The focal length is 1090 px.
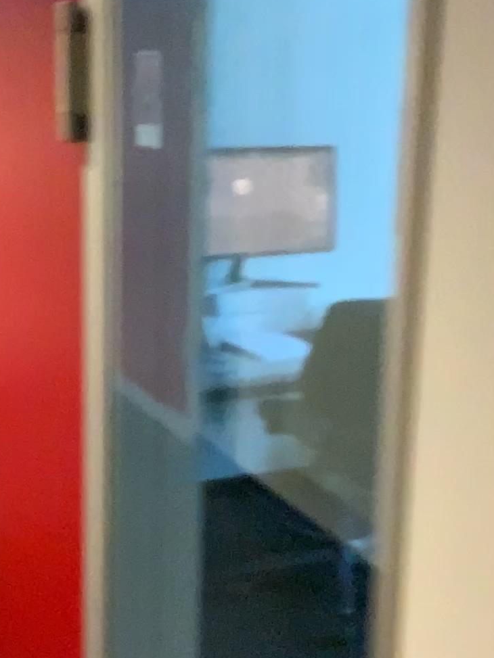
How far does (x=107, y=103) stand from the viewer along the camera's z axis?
96 centimetres

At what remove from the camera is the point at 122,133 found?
96cm

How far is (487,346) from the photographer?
48 centimetres

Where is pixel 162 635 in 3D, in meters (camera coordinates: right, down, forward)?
(-0.08, 0.29, 1.04)

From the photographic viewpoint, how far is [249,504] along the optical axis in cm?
105

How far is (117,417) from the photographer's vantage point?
39.3 inches

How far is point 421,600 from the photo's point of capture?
55 cm

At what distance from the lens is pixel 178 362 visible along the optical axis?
98cm

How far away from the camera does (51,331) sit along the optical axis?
1.17 meters

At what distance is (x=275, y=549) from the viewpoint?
107 cm
